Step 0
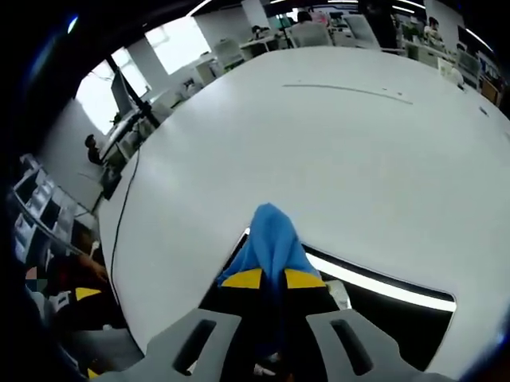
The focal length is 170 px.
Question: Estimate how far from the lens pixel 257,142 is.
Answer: 23.5 cm.

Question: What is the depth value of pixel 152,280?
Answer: 16.3 cm.

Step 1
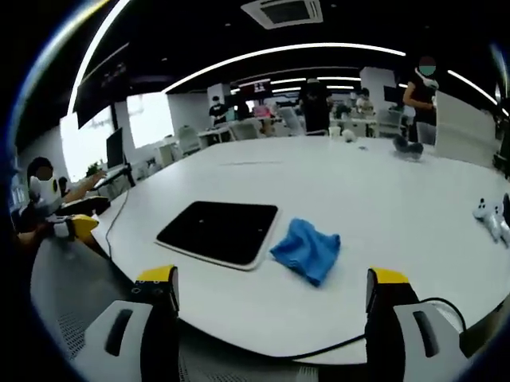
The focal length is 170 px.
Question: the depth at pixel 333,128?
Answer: 85.7 cm.

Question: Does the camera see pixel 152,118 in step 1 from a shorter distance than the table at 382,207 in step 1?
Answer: No.

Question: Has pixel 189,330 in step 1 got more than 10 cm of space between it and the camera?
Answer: Yes.

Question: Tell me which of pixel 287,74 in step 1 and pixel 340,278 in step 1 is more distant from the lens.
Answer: Pixel 287,74 in step 1.

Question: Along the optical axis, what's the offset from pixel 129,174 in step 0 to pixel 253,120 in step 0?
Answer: -10.0 cm.

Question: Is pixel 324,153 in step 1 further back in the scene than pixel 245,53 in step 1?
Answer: No.

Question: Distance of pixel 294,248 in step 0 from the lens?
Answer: 11.5 cm.

